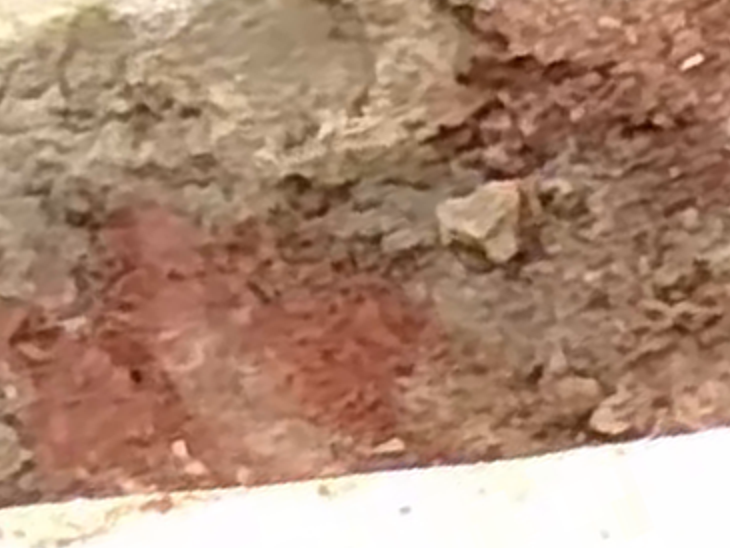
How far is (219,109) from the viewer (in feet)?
5.696

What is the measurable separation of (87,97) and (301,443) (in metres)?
0.444

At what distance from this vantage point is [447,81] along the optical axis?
1685 millimetres

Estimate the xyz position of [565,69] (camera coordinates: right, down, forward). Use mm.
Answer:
(209, -214, 1657)

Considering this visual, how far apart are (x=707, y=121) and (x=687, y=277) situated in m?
0.172

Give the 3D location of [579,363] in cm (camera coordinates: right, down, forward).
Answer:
(21.3, 8.9, 158.5)

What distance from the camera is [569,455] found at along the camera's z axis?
1494 mm

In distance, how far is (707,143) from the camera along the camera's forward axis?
5.321ft

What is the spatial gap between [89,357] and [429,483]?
398mm

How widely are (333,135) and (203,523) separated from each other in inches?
17.18

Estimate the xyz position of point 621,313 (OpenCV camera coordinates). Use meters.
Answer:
(0.255, 0.039, 1.580)

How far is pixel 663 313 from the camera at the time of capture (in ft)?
5.136

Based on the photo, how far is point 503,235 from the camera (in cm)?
163.3

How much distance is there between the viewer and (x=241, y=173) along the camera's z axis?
1722mm

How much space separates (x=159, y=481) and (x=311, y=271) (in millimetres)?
265

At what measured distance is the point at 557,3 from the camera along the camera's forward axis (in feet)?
5.631

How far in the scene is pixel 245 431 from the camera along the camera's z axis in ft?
5.309

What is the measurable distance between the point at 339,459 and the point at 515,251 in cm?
27.4
